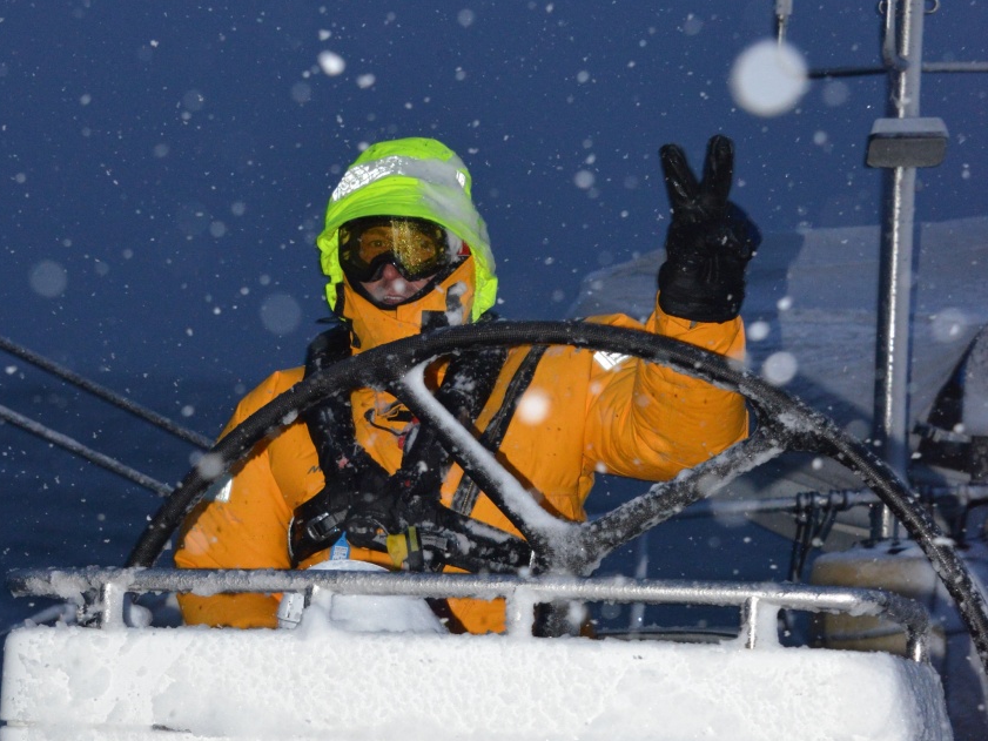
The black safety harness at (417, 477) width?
The black safety harness at (417, 477): about 0.43 meters.
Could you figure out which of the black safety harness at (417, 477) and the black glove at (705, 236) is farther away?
The black safety harness, it's more distant.
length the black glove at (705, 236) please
0.24 meters or so.
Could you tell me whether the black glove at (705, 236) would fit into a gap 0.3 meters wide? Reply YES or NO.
YES.
